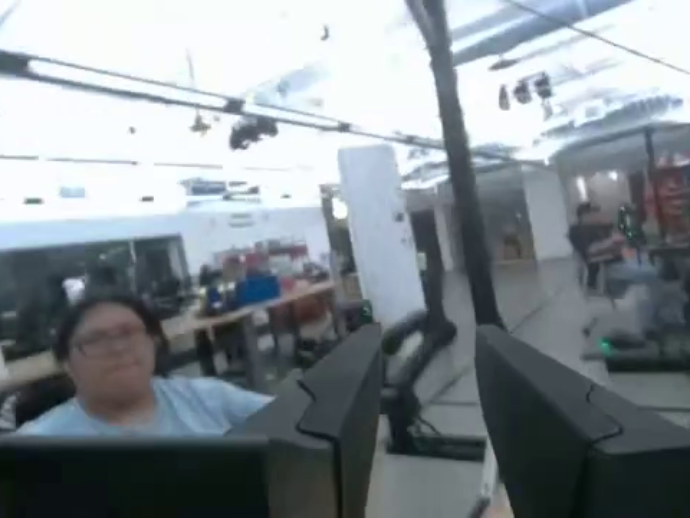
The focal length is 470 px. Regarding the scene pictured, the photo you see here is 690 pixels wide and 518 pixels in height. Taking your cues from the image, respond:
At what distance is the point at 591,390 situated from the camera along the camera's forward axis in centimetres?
6.9

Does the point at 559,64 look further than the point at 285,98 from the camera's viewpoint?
No

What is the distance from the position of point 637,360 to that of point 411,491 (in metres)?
0.748

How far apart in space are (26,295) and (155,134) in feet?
5.415

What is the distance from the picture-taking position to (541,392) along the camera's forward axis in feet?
0.230

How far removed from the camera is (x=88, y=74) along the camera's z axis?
3733 mm

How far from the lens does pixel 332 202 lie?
4.650 m

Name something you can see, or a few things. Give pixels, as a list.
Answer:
- person (112, 376)

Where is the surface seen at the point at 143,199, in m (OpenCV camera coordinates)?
(-1.727, -0.512, 4.192)

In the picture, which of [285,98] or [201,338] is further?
[285,98]

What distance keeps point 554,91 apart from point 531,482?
4244 mm

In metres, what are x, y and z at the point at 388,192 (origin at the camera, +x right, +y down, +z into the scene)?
(0.355, -0.527, 3.698)

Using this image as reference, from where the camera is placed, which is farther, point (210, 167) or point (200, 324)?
point (210, 167)

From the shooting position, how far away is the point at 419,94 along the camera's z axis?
4.316 metres

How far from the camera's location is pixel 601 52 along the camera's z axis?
3581 millimetres

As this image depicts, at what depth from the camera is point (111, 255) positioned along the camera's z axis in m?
4.053

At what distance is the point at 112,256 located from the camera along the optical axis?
4.055 m

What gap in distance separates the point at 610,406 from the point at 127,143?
4649 mm
